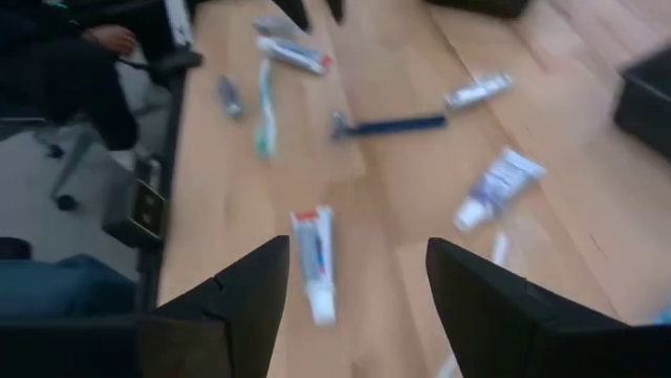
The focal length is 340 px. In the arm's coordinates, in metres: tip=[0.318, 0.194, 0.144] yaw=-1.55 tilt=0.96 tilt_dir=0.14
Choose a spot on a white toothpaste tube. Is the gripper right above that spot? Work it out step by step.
White toothpaste tube: at (312, 257)
Going straight down, the gripper lands at: (386, 341)
Gap right in the image ≈ -0.050 m
Gap up in the image ≈ 0.057 m
Image right, in the arm's axes = (cos(yaw), sin(yaw)) = (cos(-1.55), sin(-1.55)) = (0.021, -1.000)
Image up, in the arm's axes = (-sin(yaw), cos(yaw)) = (1.000, 0.021)
Move = gap right * image right + gap up * image up = -0.050 * (0.021, -1.000) + 0.057 * (1.000, 0.021) = (0.056, 0.051) m
Target = tip + move = (0.318, 0.194) + (0.056, 0.051) = (0.374, 0.245) m
Length of the move = sqrt(0.056^2 + 0.051^2) = 0.076 m
Lined up (within 0.02 m)? 0.076 >= 0.02, so no
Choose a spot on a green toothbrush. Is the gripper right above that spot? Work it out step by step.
Green toothbrush: at (264, 121)
Going straight down, the gripper lands at: (386, 341)
Gap right in the image ≈ -0.113 m
Gap up in the image ≈ 0.227 m
Image right, in the arm's axes = (cos(yaw), sin(yaw)) = (cos(-1.55), sin(-1.55)) = (0.021, -1.000)
Image up, in the arm's axes = (-sin(yaw), cos(yaw)) = (1.000, 0.021)
Move = gap right * image right + gap up * image up = -0.113 * (0.021, -1.000) + 0.227 * (1.000, 0.021) = (0.225, 0.118) m
Target = tip + move = (0.318, 0.194) + (0.225, 0.118) = (0.543, 0.312) m
Length of the move = sqrt(0.225^2 + 0.118^2) = 0.254 m
Lined up (within 0.02 m)? 0.254 >= 0.02, so no
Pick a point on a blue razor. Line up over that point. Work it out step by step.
Blue razor: at (388, 126)
Going straight down, the gripper lands at: (386, 341)
Gap right in the image ≈ 0.019 m
Gap up in the image ≈ 0.202 m
Image right, in the arm's axes = (cos(yaw), sin(yaw)) = (cos(-1.55), sin(-1.55)) = (0.021, -1.000)
Image up, in the arm's axes = (-sin(yaw), cos(yaw)) = (1.000, 0.021)
Move = gap right * image right + gap up * image up = 0.019 * (0.021, -1.000) + 0.202 * (1.000, 0.021) = (0.202, -0.015) m
Target = tip + move = (0.318, 0.194) + (0.202, -0.015) = (0.520, 0.179) m
Length of the move = sqrt(0.202^2 + (-0.015)^2) = 0.203 m
Already lined up (within 0.02 m)? 0.203 >= 0.02, so no
